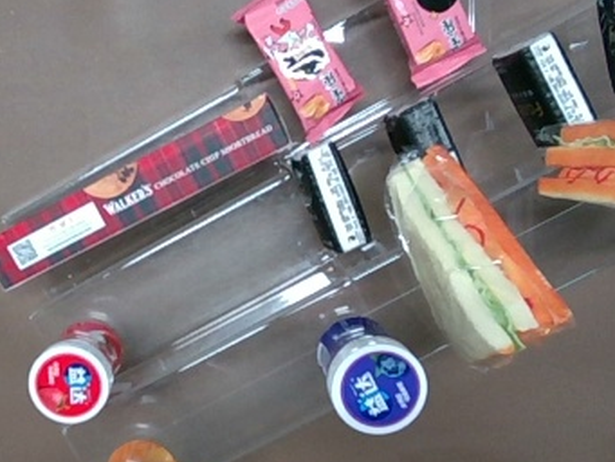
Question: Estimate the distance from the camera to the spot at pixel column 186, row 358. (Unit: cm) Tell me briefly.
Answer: It's 61.7 centimeters away.

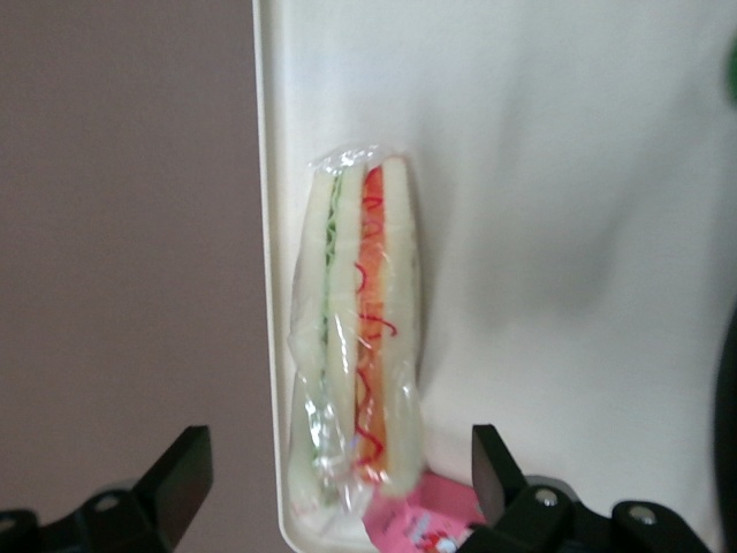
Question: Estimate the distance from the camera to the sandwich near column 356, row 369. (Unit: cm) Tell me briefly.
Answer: It's 18.1 centimeters away.

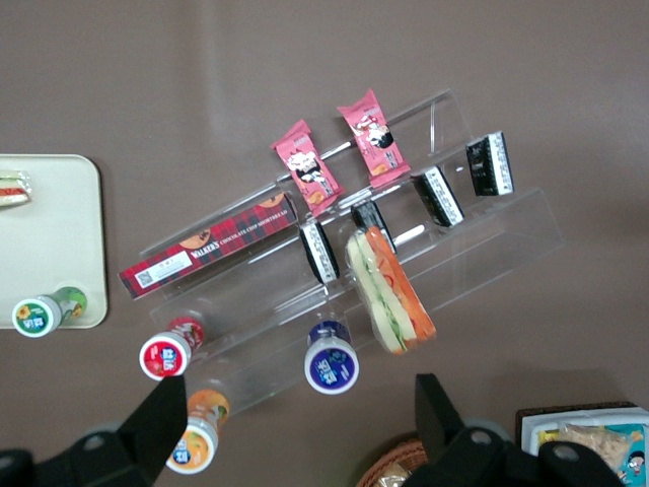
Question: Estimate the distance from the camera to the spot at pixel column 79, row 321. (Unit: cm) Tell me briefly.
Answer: It's 60.8 centimeters away.

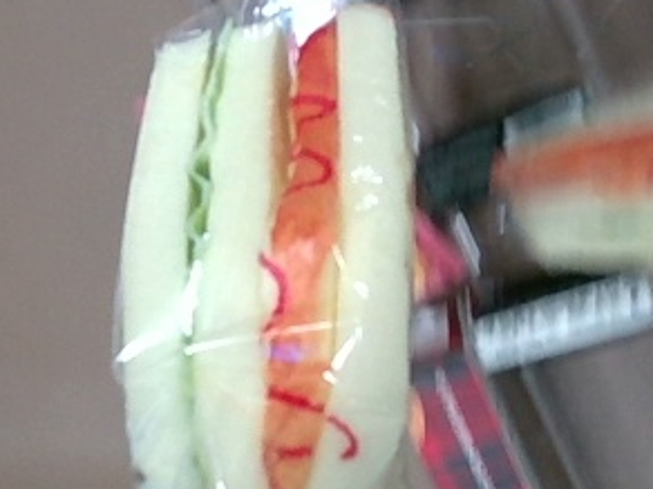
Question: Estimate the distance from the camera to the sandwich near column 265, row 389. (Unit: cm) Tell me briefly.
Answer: It's 13.2 centimeters away.

